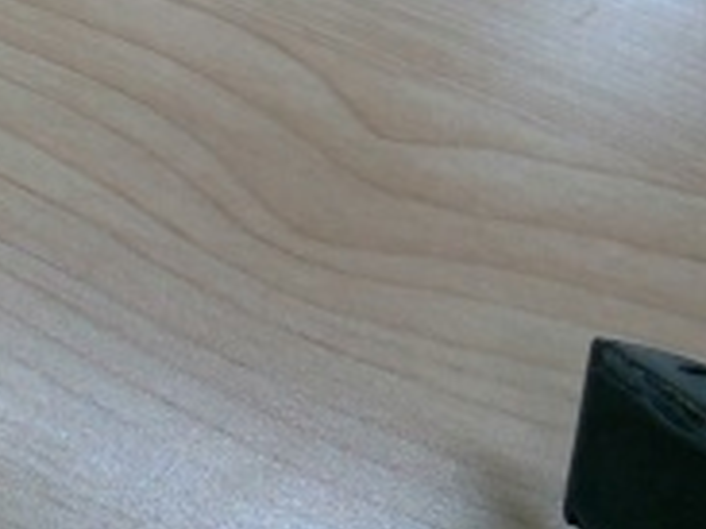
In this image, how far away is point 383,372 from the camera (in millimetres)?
123

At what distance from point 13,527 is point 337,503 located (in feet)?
0.14

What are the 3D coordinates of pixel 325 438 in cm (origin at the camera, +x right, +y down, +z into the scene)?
(-0.4, 2.4, 11.5)

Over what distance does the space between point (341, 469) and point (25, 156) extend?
0.07m

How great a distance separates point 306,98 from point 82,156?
0.04 m

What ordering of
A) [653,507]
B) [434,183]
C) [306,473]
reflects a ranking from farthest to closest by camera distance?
[434,183] → [306,473] → [653,507]

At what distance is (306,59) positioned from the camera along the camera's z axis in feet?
0.51

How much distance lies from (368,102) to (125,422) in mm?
72

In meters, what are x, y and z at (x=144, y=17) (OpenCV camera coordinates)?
(-0.039, -0.046, 0.156)

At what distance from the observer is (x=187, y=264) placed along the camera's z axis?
127mm

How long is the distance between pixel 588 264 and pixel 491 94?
3.7 cm

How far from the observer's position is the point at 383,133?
14.9 cm

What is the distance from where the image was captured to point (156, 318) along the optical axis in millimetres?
121

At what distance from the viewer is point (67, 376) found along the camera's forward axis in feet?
0.37

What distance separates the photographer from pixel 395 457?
116mm

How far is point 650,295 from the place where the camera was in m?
0.14

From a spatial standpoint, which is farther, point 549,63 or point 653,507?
point 549,63

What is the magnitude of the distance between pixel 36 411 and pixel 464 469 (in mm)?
59

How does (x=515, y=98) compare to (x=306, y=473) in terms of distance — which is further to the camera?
(x=515, y=98)

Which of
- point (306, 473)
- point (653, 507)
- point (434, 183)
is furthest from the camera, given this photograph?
point (434, 183)

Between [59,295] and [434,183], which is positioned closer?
[59,295]

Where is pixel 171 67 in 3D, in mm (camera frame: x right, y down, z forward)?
(-33, -35, 150)

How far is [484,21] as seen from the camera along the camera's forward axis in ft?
0.55
